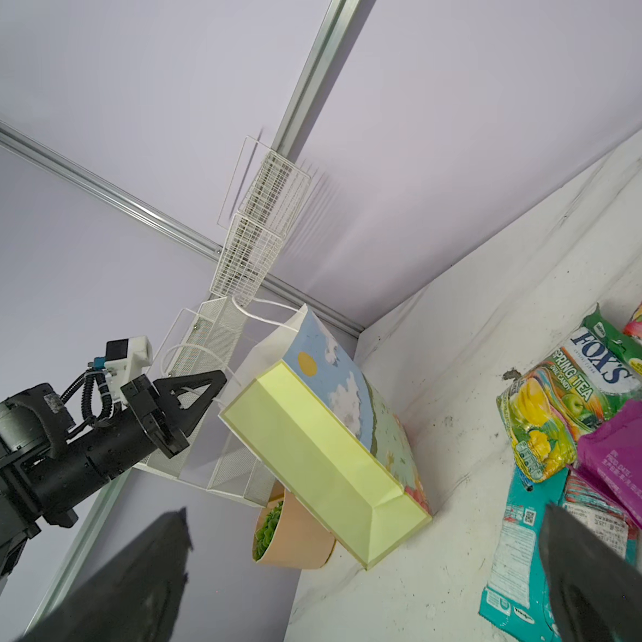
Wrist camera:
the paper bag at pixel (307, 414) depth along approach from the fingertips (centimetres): 27
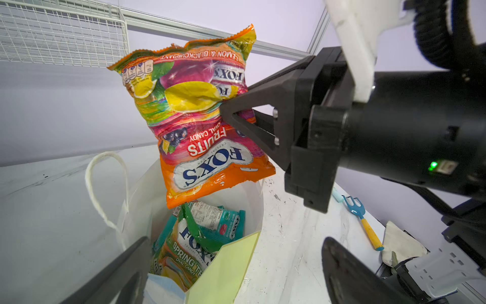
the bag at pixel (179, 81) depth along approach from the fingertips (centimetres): 9
